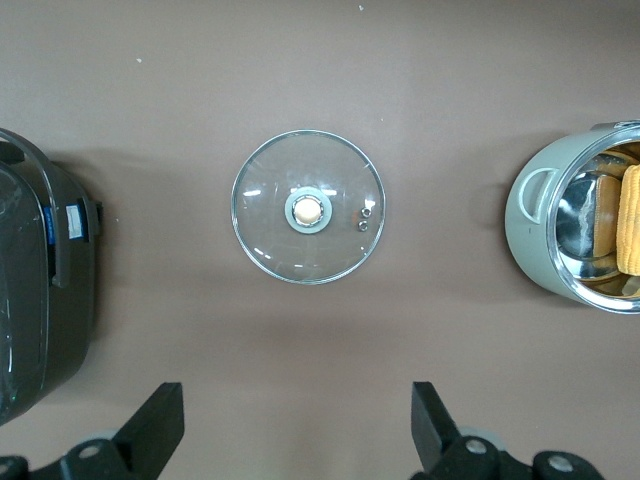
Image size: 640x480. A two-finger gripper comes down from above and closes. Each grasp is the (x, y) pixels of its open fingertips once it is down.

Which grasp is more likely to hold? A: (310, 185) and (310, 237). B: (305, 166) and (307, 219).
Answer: A

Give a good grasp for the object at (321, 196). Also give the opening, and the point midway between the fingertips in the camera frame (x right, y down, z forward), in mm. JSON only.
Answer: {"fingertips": [[287, 190], [329, 231]], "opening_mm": 87, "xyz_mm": [-22, -50, 577]}

